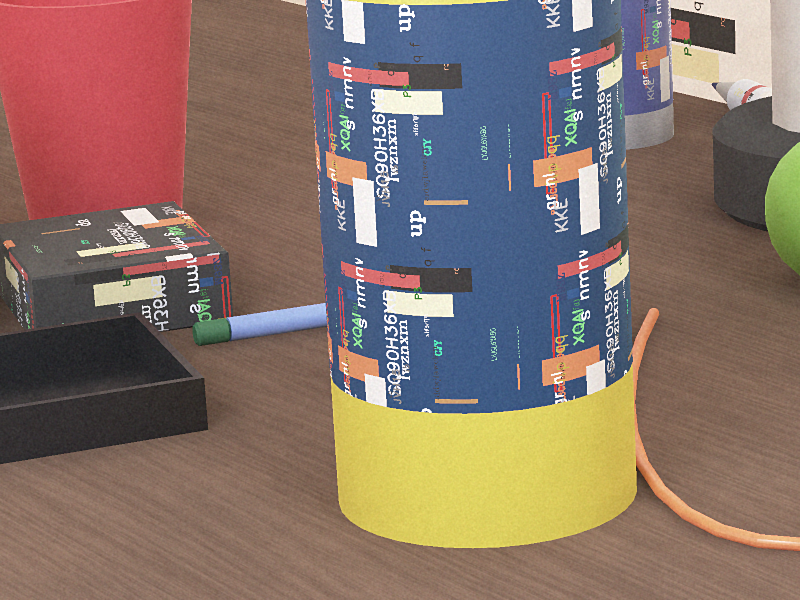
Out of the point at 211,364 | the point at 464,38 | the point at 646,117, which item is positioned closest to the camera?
the point at 464,38

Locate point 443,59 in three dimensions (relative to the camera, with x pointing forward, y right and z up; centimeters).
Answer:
(78.0, 1.2, 6.4)

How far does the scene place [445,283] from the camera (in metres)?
0.798

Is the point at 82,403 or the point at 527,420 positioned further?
the point at 82,403

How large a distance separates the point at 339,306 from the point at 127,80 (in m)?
0.303

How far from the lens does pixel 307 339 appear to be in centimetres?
101.6

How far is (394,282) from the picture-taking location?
80.4cm

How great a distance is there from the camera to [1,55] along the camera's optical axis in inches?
43.76

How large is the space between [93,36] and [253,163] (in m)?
0.184

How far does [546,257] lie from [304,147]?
49.8cm

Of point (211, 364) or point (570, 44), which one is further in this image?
point (211, 364)

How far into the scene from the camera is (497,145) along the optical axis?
2.581ft

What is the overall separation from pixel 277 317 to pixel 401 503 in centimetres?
20.7

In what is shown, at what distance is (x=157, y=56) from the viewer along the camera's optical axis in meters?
1.107

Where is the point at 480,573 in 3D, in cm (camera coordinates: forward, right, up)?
(80.2, 2.2, -7.5)

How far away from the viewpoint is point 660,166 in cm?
122.1

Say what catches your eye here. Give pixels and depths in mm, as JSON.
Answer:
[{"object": "box", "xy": [114, 268], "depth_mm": 1022}]

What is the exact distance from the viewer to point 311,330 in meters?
1.026
